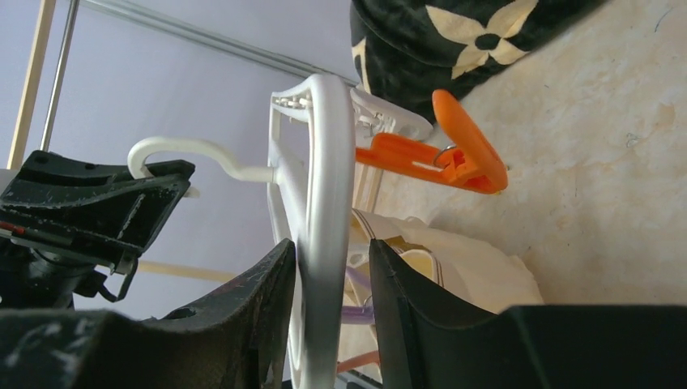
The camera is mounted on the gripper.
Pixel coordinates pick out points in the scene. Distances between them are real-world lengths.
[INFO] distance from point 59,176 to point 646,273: 43.9 centimeters
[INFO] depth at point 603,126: 30.6 centimeters
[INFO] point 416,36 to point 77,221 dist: 37.7 centimeters
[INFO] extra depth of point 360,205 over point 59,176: 44.6 centimeters
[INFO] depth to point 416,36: 40.3 centimeters
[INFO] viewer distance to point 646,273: 25.3 centimeters
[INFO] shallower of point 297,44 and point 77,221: Point 77,221
